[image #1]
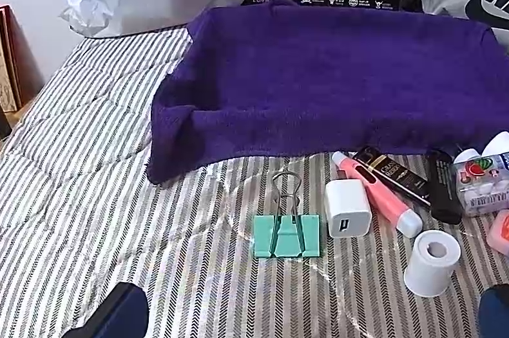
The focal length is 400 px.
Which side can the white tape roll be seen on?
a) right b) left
a
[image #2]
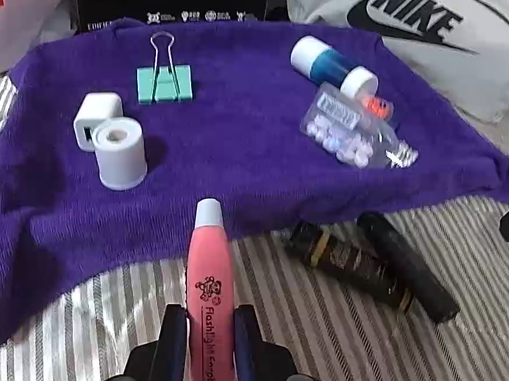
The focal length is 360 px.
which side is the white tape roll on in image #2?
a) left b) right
a
